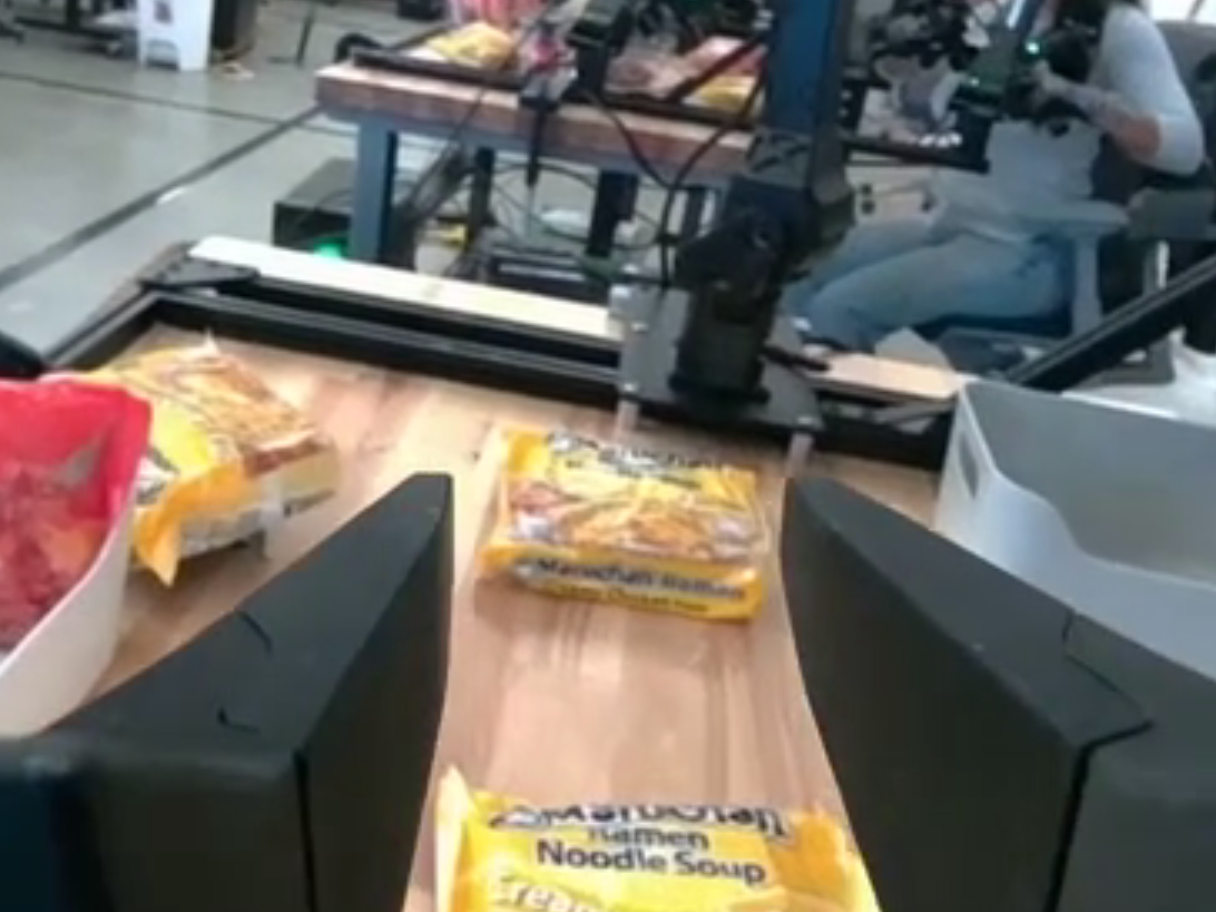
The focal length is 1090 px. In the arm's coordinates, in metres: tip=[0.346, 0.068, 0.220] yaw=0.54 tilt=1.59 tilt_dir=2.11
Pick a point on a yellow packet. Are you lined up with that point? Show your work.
Yellow packet: pixel (663, 860)
Going straight down, the gripper lands: below the picture
Error right in the picture ≈ 0.054 m
Error up in the picture ≈ 0.158 m
Picture right, in the arm's axes = (cos(yaw), sin(yaw)) = (cos(0.54), sin(0.54)) = (0.858, 0.514)
Picture up, in the arm's axes = (-sin(yaw), cos(yaw)) = (-0.514, 0.858)
Move = error right * picture right + error up * picture up = 0.054 * (0.858, 0.514) + 0.158 * (-0.514, 0.858) = (-0.035, 0.163) m
Target = tip + move = (0.346, 0.068) + (-0.035, 0.163) = (0.311, 0.231) m
Length of the move = sqrt((-0.035)^2 + 0.163^2) = 0.167 m
Lined up (within 0.02 m)? 0.167 >= 0.02, so no
